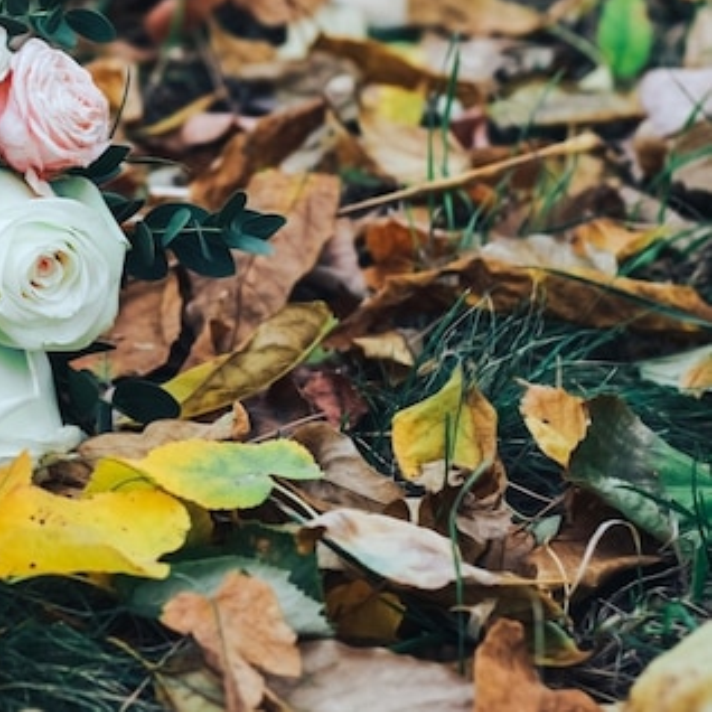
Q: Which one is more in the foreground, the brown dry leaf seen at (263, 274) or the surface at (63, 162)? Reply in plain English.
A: In the depth comparison of the brown dry leaf seen at (263, 274) and the surface at (63, 162), the closer one is the surface at (63, 162).
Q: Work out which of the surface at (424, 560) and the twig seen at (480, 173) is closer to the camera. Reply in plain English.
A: Of the surface at (424, 560) and the twig seen at (480, 173), the shallower in depth is the surface at (424, 560).
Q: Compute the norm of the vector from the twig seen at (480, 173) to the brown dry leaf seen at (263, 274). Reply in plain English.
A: A straight line from the twig seen at (480, 173) to the brown dry leaf seen at (263, 274) would be 11.3 centimetres long.
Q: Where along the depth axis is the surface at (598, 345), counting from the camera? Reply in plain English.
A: The photo places the surface at (598, 345) at a depth of 98.3 centimetres.
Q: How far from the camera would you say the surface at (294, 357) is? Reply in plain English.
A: Relative to the camera, the surface at (294, 357) sits at a depth of 94.4 centimetres.
